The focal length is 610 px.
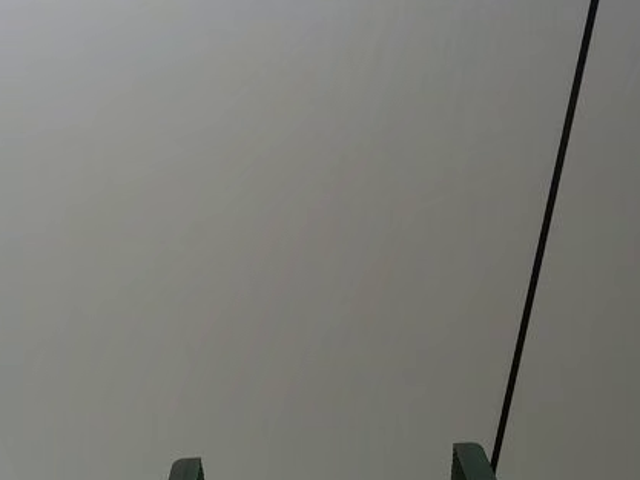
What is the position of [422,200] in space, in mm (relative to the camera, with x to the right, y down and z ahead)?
(59, -23, 354)

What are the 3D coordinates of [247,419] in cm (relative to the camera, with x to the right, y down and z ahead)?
(-4.8, 12.0, 39.3)

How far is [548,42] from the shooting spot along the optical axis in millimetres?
331

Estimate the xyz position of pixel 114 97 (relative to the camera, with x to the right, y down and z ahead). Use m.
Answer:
(-0.137, -0.095, 0.410)

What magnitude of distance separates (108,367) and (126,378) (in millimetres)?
16

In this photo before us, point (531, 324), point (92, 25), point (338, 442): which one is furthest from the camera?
point (92, 25)

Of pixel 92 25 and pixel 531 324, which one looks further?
pixel 92 25

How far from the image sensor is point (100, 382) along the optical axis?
16.79 inches

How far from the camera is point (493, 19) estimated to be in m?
0.339

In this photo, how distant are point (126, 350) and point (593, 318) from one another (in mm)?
301

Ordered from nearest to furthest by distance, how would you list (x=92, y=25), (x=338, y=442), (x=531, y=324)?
1. (x=531, y=324)
2. (x=338, y=442)
3. (x=92, y=25)

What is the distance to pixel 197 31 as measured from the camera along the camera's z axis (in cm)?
39.1

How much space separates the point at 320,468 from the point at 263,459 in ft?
0.130

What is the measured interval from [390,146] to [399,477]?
0.663 ft

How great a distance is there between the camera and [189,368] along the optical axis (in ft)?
1.326

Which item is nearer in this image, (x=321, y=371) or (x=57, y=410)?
(x=321, y=371)

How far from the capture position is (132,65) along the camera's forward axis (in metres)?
0.405

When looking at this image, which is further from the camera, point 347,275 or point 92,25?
point 92,25

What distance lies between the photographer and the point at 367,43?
360mm

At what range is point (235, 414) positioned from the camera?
0.396 m

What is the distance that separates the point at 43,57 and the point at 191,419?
0.270 m

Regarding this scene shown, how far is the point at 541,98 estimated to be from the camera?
333 mm

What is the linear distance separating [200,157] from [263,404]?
166 millimetres
